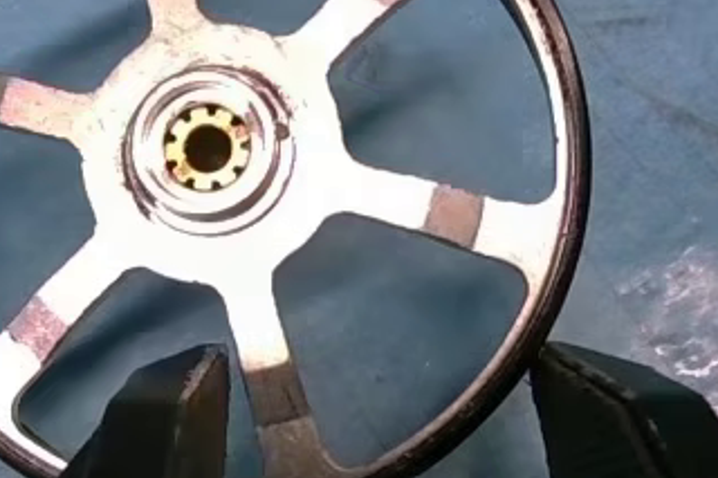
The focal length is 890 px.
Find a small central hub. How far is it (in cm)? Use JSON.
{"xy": [205, 140], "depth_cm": 10.7}
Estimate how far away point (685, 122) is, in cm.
13.7
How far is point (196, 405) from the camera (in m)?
0.09
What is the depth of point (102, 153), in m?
0.11
